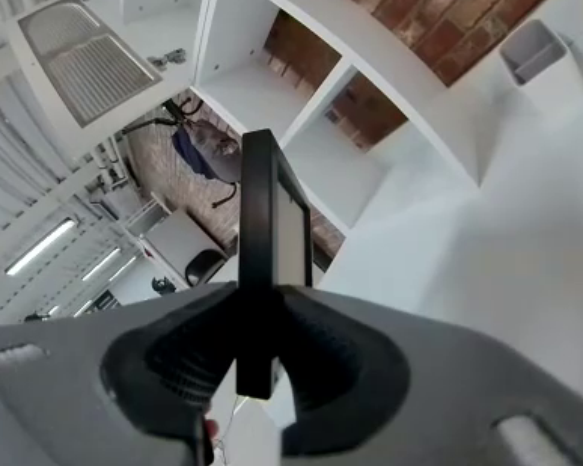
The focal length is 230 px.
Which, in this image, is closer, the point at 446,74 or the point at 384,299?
the point at 384,299

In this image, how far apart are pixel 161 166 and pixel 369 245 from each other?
2.166 meters

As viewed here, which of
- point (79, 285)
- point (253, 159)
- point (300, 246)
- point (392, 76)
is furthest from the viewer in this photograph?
point (79, 285)

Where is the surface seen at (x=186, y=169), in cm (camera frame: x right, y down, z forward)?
(-84.4, -48.5, 164.4)

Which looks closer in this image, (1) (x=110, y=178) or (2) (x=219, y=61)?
(2) (x=219, y=61)

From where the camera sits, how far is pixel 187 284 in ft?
7.282

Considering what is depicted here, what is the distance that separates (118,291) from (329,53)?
17.126 feet

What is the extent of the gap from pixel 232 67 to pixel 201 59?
0.127m

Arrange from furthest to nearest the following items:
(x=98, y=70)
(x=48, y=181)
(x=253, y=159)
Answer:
(x=48, y=181) > (x=98, y=70) > (x=253, y=159)

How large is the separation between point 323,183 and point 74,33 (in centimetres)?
78.7

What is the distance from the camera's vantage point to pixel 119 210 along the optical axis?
3236 mm

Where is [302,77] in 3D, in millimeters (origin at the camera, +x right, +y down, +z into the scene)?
(46, -465, 590)

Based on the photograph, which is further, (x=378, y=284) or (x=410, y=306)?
(x=378, y=284)

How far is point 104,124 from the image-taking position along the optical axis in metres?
0.321

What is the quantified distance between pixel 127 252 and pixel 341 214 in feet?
16.254

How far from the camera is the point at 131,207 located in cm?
336.0

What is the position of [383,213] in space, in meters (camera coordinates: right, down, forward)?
(0.189, -0.035, 0.464)

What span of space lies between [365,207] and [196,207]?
6.456 ft

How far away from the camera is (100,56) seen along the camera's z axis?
0.320 m

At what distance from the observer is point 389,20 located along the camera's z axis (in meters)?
0.360

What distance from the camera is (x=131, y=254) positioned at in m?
4.083

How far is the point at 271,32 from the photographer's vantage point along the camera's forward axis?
505 mm

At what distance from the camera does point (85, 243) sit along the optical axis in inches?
127.92
